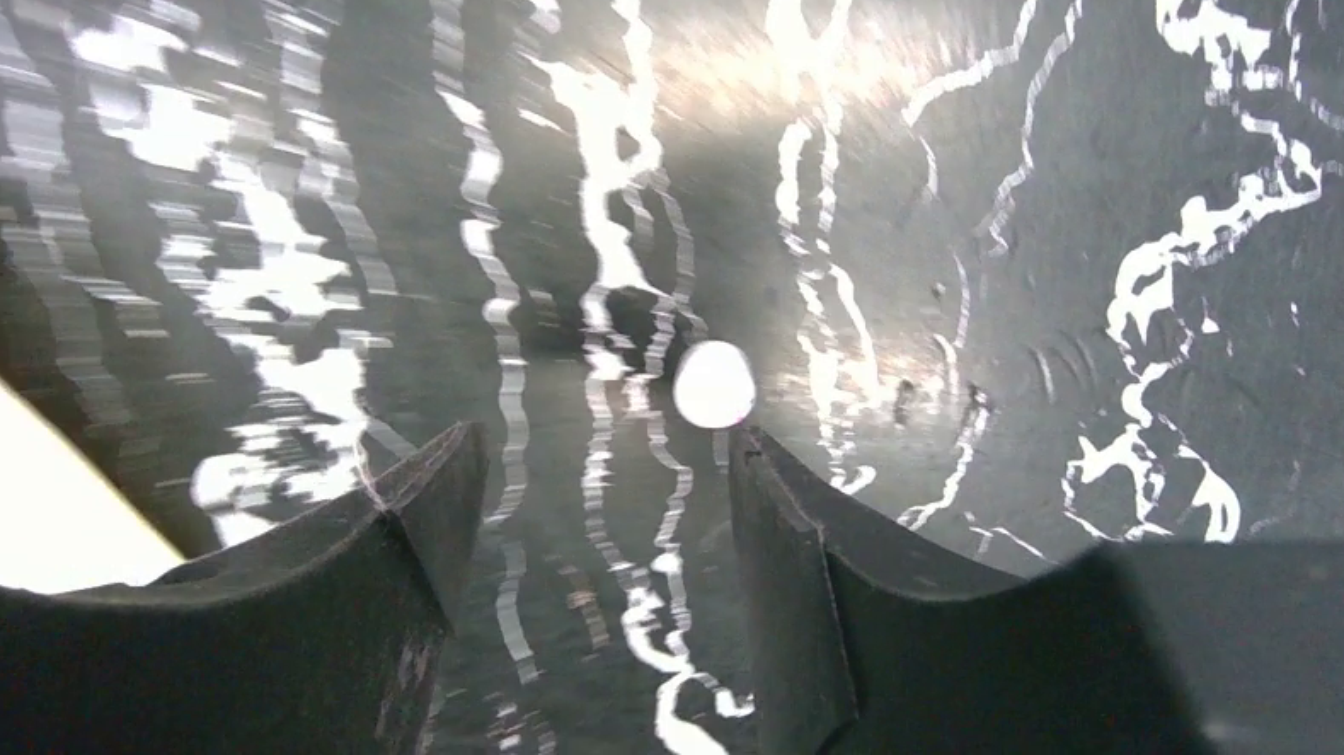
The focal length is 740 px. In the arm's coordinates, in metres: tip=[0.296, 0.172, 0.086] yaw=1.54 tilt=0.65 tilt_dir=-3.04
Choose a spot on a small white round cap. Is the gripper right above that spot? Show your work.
Small white round cap: at (712, 384)
Going straight down, the gripper lands at: (637, 353)
Error right in the picture ~ 0.023 m
Error up in the picture ~ -0.003 m
Picture right, in the arm's axes = (cos(yaw), sin(yaw)) = (cos(1.54), sin(1.54)) = (0.031, 1.000)
Picture up, in the arm's axes = (-sin(yaw), cos(yaw)) = (-1.000, 0.031)
Move = error right * picture right + error up * picture up = 0.023 * (0.031, 1.000) + (-0.003) * (-1.000, 0.031) = (0.004, 0.023) m
Target = tip + move = (0.296, 0.172) + (0.004, 0.023) = (0.300, 0.195) m
Distance to move = sqrt(0.004**2 + 0.023**2) = 0.023 m
Lined up (within 0.02 m)? 0.023 >= 0.02, so no
